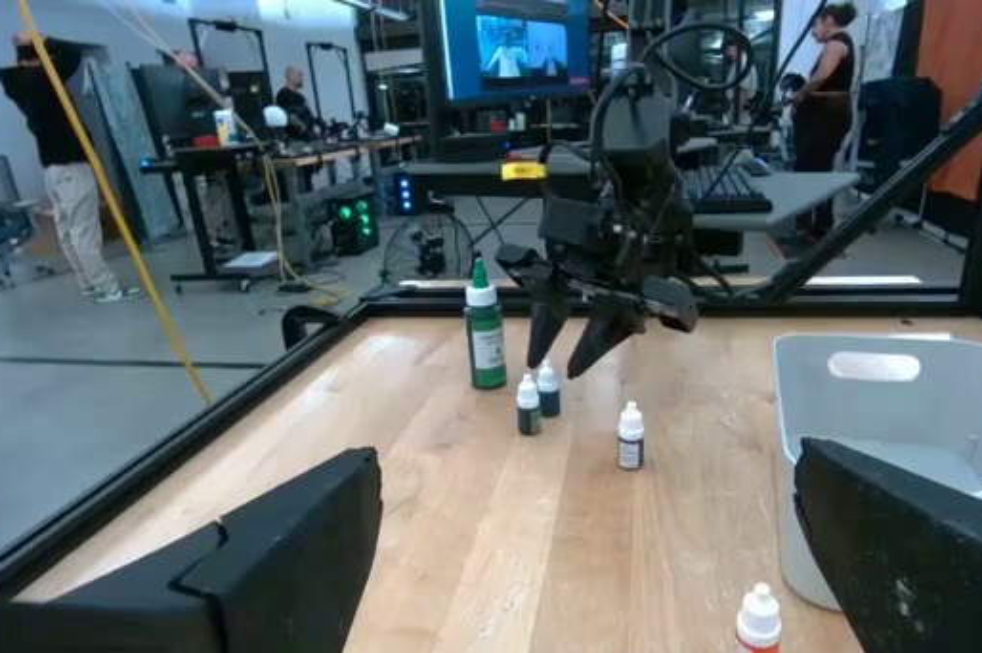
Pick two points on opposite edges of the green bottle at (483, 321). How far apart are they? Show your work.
Real size: about 11.7 cm
Endpoints: (478, 260), (489, 387)
Apparent size = sqrt((489 - 478)^2 + (387 - 260)^2) = 127 px
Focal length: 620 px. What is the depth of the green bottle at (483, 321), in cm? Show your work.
Depth = focal length * real size / apparent size = 620 * 11.7 / 127 = 57.1 cm
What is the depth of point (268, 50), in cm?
454.8
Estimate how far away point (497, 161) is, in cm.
128.1
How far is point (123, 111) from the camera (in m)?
4.912
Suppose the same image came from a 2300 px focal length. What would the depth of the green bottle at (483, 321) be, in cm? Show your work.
Depth = focal length * real size / apparent size = 2300 * 11.7 / 127 = 211.9 cm
